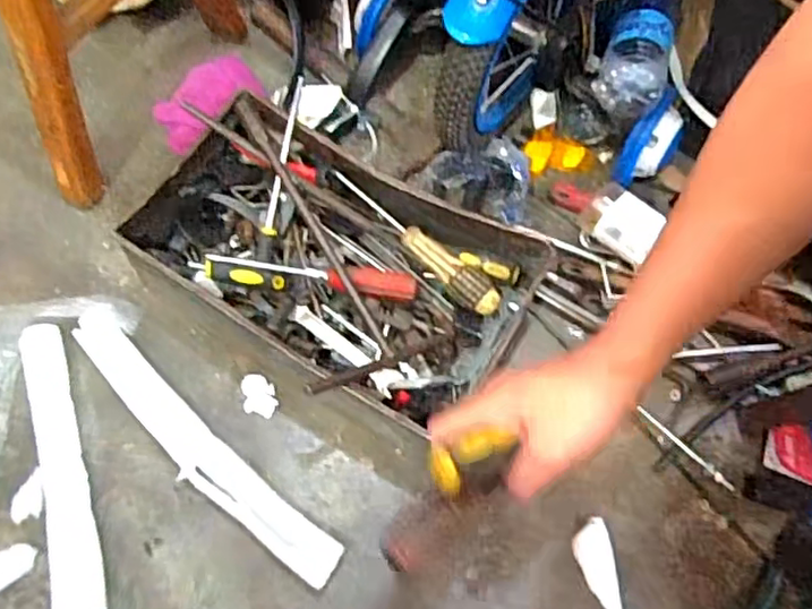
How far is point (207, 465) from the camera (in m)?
0.628
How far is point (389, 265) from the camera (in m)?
0.629
